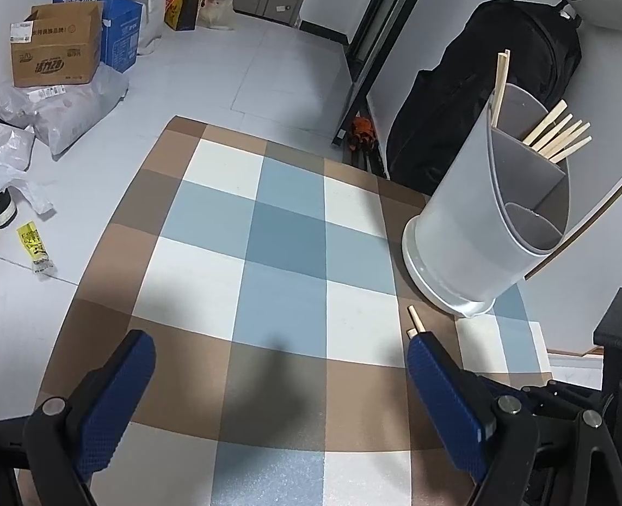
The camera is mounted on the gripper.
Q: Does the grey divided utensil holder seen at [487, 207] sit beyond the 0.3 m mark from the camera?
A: no
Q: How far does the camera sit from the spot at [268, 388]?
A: 0.184 m
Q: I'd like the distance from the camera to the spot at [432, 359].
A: 0.094 m
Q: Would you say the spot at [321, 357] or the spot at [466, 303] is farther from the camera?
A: the spot at [466, 303]
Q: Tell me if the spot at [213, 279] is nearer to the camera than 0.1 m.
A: no
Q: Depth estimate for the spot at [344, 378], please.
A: 0.205 m
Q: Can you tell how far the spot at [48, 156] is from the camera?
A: 0.660 m
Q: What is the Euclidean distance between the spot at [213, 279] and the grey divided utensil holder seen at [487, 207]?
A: 0.189 m
